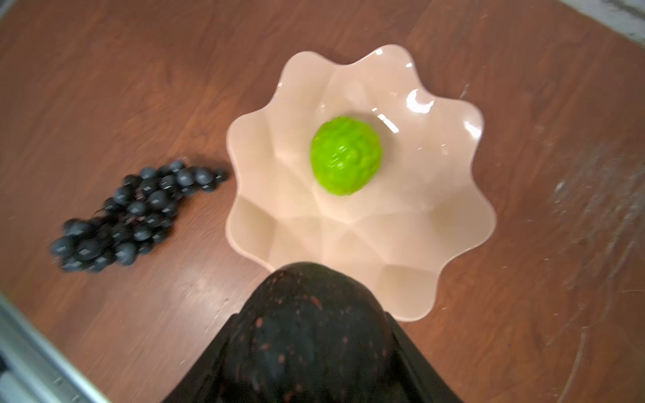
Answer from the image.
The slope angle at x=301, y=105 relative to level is 44 deg.
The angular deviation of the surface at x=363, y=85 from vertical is 39 deg.
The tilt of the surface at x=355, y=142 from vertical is 81 deg.
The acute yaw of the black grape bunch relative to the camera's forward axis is 48 deg.
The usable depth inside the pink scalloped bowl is 2.4in.
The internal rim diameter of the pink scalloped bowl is 9.3in.
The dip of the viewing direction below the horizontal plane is 85 deg.
